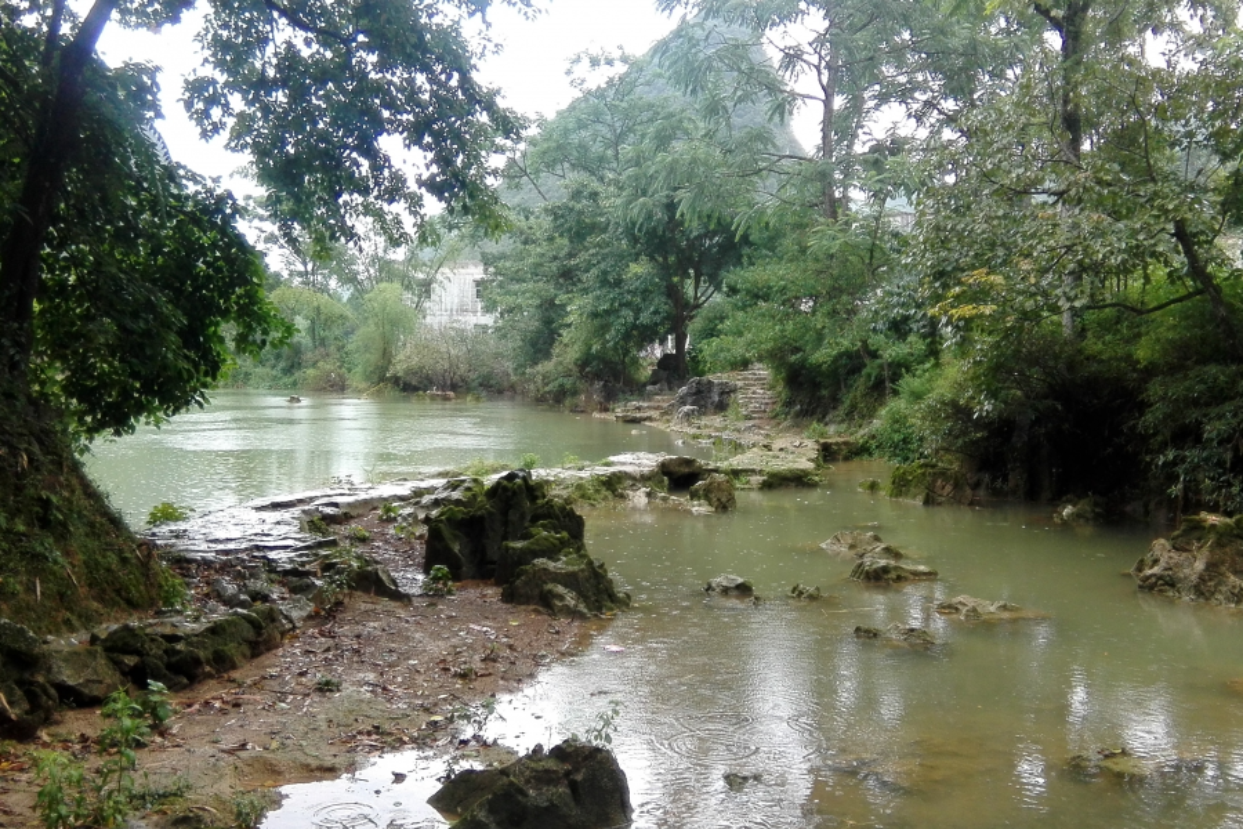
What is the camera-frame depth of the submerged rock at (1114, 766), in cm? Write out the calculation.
Edges: (1066, 762), (1151, 769)
Physical span parallel to the image plane ≈ 38.6 cm
Span in the image = sqrt((1151 - 1066)^2 + (769 - 762)^2) = 85 px
Focal length ≈ 980 px
Distance from the camera = focal length * physical span / span in the image = 980 * 38.6 / 85 = 445.0 cm
